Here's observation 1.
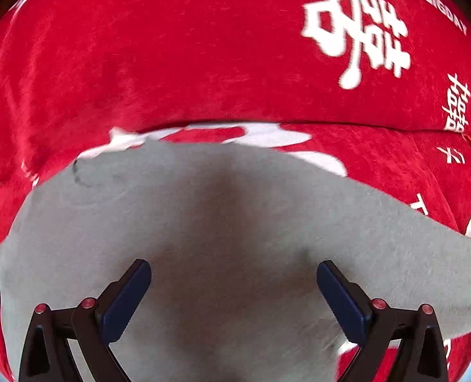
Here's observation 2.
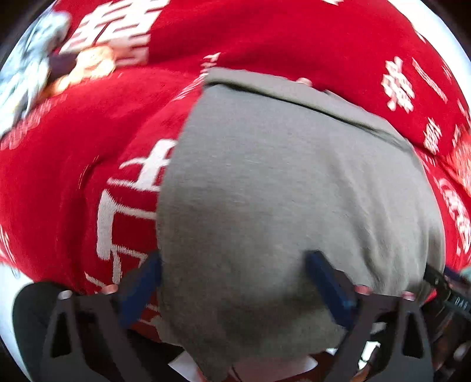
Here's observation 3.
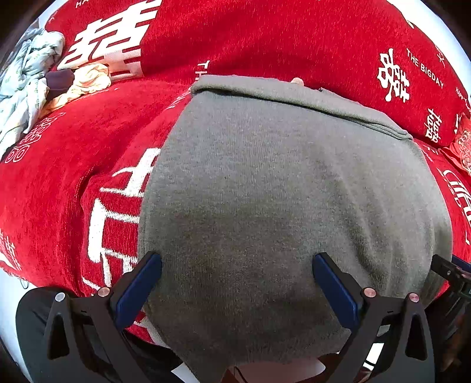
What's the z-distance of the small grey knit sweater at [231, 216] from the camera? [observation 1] 149 mm.
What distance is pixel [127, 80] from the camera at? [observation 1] 165 mm or so.
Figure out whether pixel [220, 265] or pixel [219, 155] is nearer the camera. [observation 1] Looks like pixel [220, 265].
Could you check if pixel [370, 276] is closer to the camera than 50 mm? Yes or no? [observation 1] No.
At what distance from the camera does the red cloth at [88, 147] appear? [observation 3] Around 158 mm.
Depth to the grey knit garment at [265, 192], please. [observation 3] The grey knit garment at [265, 192] sits about 123 mm away.
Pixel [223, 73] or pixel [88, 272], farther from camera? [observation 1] Pixel [223, 73], it's more distant.
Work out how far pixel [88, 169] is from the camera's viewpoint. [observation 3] It's about 138 mm away.
